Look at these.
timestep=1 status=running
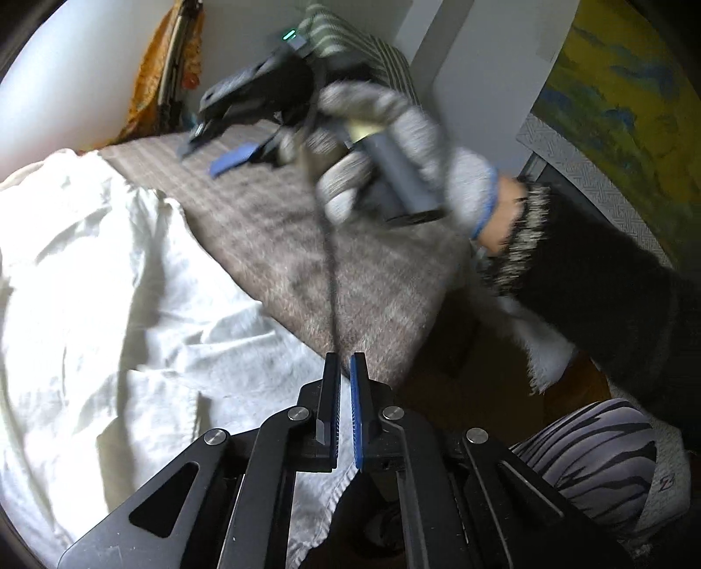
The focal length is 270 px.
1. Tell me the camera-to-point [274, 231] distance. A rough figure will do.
27 cm
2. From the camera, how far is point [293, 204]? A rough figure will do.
32 cm
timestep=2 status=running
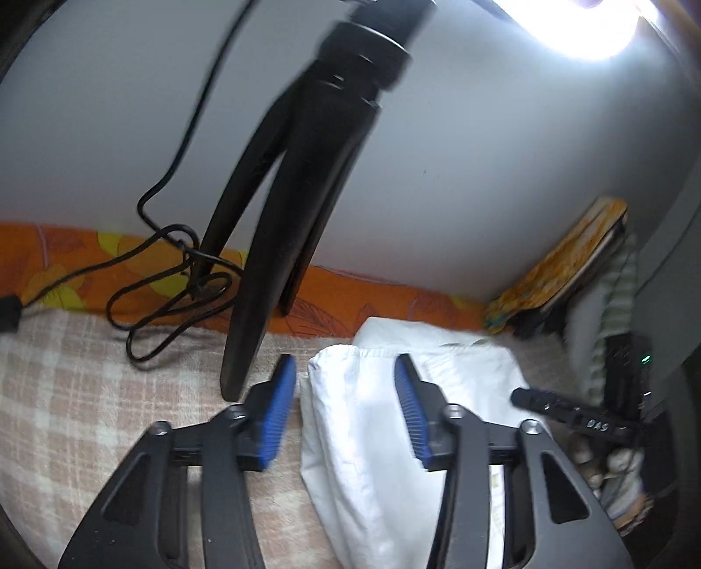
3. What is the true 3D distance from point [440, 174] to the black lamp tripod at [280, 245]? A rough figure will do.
17 cm
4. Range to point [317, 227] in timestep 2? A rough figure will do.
12 cm
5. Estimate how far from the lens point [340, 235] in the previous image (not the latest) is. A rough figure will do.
31 cm
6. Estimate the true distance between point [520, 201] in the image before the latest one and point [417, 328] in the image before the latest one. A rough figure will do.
15 cm
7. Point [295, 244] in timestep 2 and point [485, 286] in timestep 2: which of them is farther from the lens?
Point [485, 286] in timestep 2
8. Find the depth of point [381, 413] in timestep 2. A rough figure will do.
14 cm
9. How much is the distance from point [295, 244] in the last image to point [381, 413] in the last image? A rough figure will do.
11 cm
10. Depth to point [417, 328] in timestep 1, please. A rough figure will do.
25 cm
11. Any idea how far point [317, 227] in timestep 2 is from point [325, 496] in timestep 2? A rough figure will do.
14 cm
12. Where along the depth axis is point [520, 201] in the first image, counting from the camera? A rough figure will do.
16 cm
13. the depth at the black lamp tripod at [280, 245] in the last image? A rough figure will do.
9 cm
